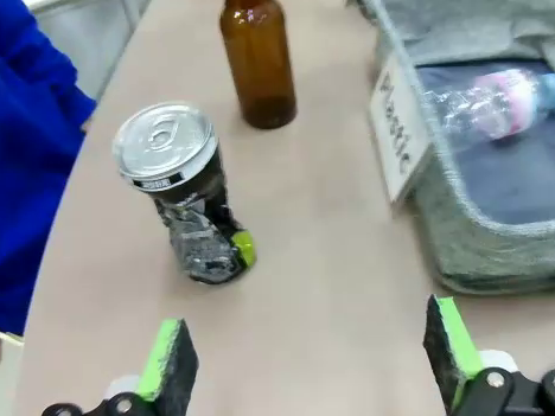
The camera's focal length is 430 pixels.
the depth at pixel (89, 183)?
38 cm
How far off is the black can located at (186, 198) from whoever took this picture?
22 cm
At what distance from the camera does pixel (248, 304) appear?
29 cm
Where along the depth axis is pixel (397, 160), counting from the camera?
31 cm
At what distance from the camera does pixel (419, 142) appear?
27 cm
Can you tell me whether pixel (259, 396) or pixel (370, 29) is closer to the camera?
Pixel (259, 396)
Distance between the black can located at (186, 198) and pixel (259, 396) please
13 cm
